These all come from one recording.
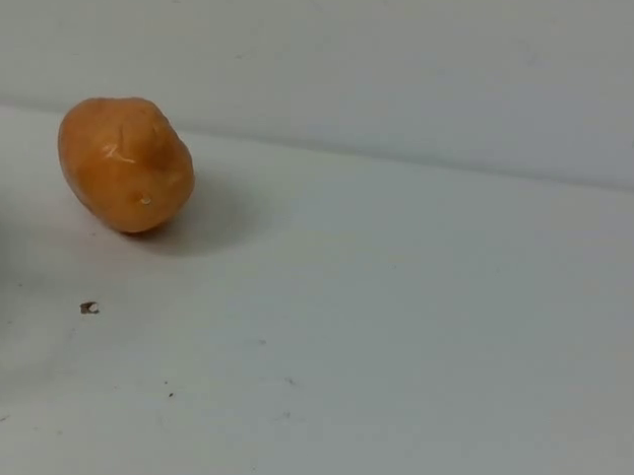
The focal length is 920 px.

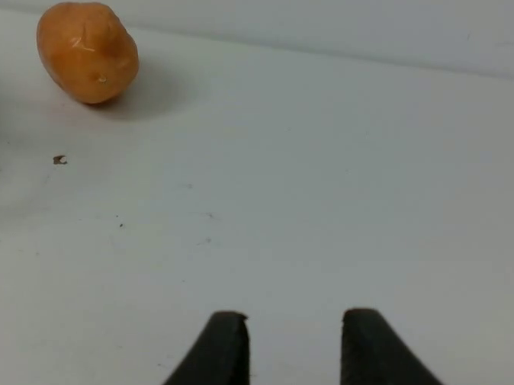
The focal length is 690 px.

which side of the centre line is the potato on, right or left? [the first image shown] left
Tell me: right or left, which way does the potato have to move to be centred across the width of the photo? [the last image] right
